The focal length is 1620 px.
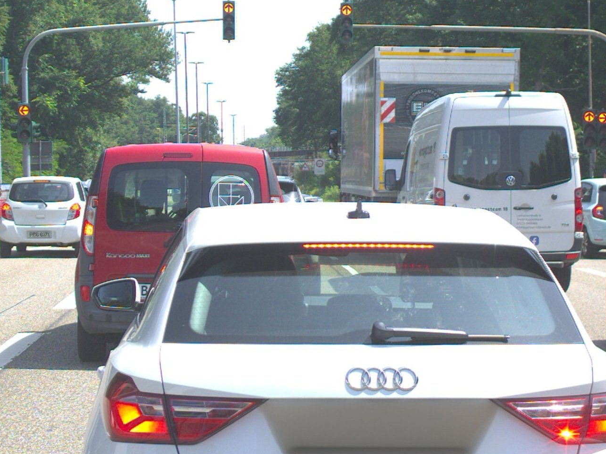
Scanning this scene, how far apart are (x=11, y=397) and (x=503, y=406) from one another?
726 centimetres

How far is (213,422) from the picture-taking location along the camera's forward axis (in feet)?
14.8

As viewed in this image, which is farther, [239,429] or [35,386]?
[35,386]

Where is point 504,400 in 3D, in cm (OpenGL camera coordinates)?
(55, -47, -447)

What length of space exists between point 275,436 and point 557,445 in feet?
2.60

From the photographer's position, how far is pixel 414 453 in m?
4.56

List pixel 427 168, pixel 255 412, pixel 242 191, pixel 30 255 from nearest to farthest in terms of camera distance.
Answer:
1. pixel 255 412
2. pixel 242 191
3. pixel 427 168
4. pixel 30 255

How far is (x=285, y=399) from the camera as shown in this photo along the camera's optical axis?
14.6 ft

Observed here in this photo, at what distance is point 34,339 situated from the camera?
15.0 m

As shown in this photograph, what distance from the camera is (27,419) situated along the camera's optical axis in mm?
10134

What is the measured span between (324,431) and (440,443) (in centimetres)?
33

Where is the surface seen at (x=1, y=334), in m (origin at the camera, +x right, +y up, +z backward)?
(-2.89, -1.03, -15.50)

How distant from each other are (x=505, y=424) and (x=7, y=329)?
12.1 meters

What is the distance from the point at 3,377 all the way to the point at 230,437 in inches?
315

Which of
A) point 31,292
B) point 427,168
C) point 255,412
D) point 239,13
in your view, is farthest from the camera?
point 239,13

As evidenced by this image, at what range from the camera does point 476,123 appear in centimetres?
2085

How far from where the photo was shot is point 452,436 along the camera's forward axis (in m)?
4.50

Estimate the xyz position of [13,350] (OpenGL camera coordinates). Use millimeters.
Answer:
(-2512, -1067, -14079)

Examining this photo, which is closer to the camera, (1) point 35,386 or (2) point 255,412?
(2) point 255,412

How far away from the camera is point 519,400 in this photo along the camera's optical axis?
14.8 ft

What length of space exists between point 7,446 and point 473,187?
41.1ft

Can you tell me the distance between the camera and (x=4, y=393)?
11.3 meters
